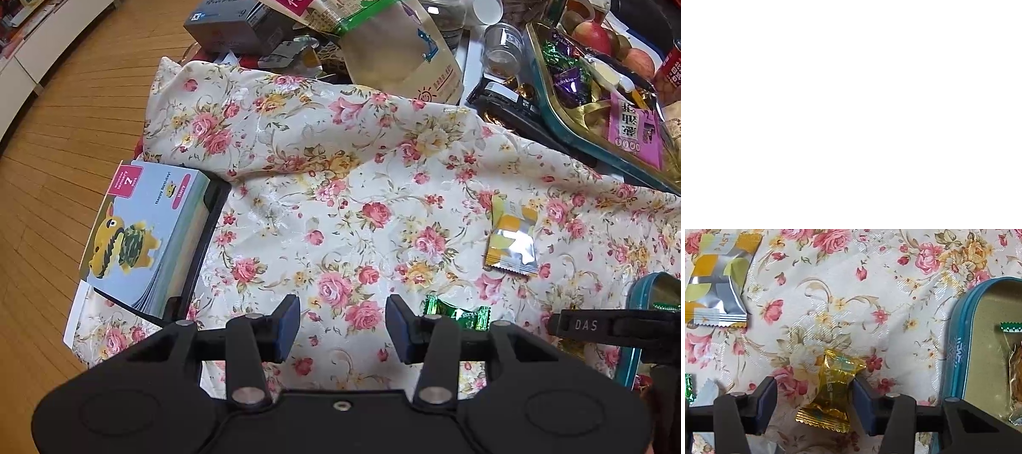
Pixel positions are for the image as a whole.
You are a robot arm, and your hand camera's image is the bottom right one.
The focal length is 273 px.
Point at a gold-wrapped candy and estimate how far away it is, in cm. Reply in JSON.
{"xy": [833, 391], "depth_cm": 15.9}
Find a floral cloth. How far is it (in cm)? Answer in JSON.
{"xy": [846, 252], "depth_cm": 19.1}
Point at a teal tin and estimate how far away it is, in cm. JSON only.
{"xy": [967, 333], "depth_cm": 14.5}
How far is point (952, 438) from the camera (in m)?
0.061
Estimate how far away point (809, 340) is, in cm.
18.1
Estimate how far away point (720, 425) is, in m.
0.072
